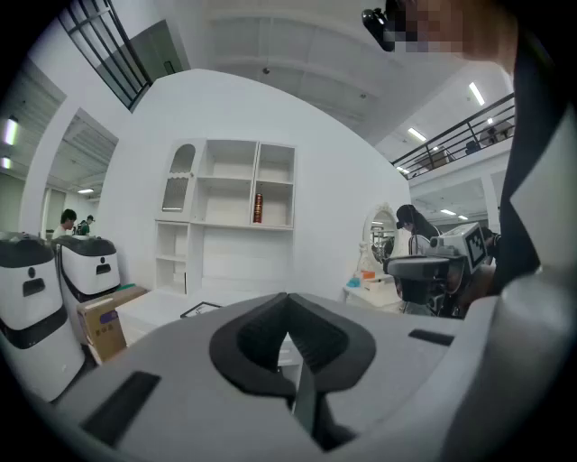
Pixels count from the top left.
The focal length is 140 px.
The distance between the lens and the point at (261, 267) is 109.2 cm.
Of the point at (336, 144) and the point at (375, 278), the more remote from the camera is the point at (336, 144).
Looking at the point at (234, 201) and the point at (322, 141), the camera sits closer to the point at (234, 201).
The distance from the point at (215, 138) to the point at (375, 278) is 183.0 cm.
